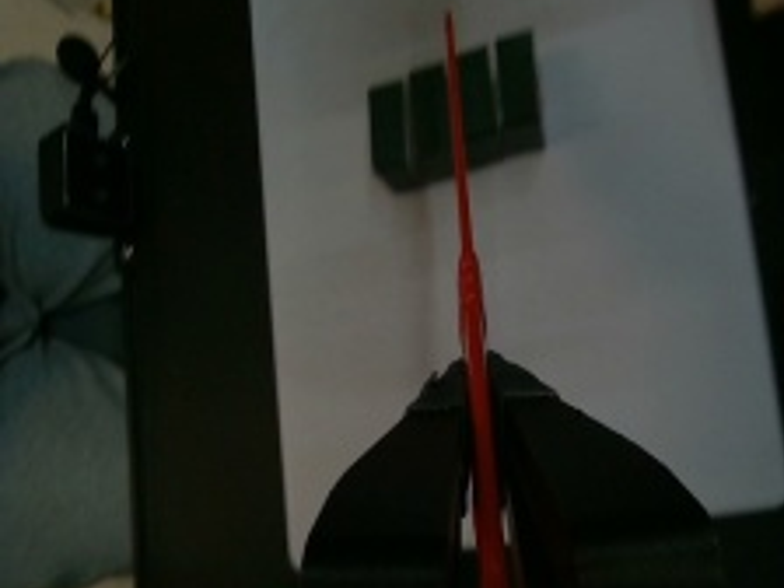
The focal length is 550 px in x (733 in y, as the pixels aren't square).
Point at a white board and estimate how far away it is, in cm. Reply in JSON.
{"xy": [617, 257], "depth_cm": 29.1}
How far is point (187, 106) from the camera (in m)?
0.37
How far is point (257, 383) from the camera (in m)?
0.34
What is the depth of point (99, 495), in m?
0.55
